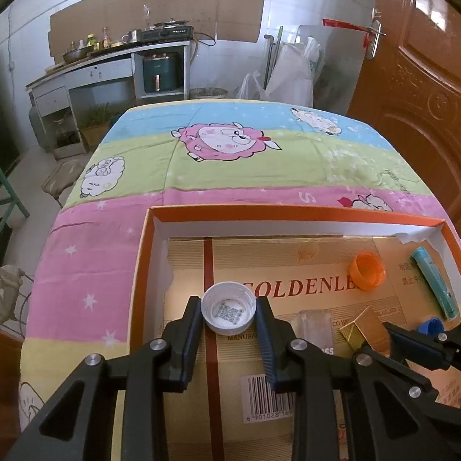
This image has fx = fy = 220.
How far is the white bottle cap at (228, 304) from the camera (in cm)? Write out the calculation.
Actual size ≈ 3.1 cm
Opposite edges: (228, 281), (228, 335)
Size in the image = 335 − 281 = 54 px
Distance = focal length × actual size ÷ size in the image = 220 × 3.1 ÷ 54 = 12.6 cm
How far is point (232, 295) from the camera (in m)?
0.123
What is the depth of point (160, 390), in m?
0.063
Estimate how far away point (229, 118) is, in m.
0.291
